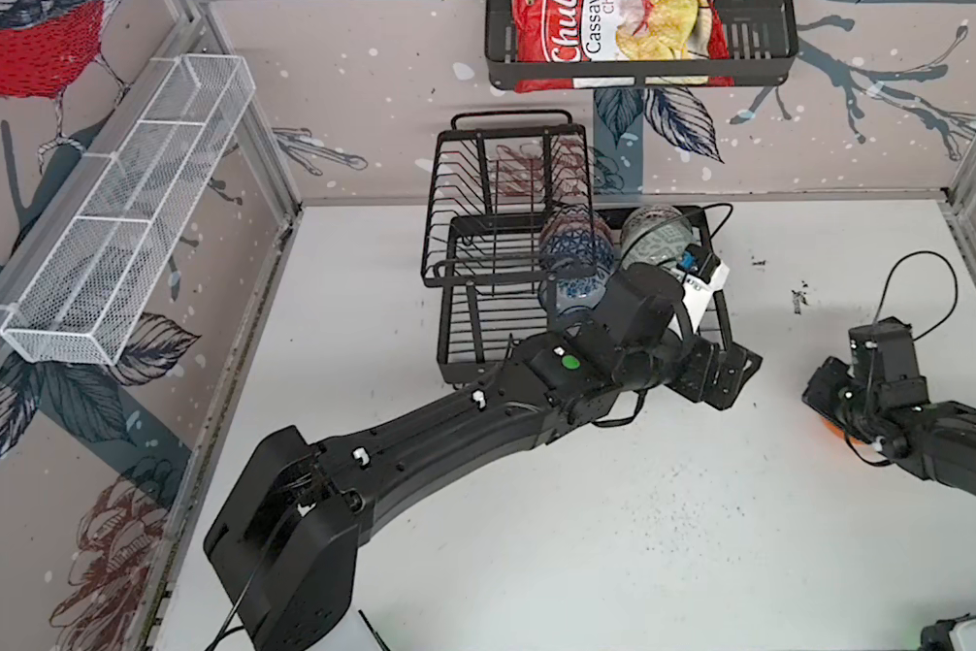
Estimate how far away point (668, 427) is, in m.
0.963
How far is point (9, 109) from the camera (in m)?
0.704
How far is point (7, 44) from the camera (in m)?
0.710
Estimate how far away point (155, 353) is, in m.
0.924
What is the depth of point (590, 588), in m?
0.831
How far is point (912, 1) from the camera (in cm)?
103.4
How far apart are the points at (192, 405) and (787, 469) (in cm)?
83.0
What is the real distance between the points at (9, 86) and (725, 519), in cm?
92.1
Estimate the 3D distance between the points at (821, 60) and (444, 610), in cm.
93.6
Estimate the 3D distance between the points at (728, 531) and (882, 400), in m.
0.271
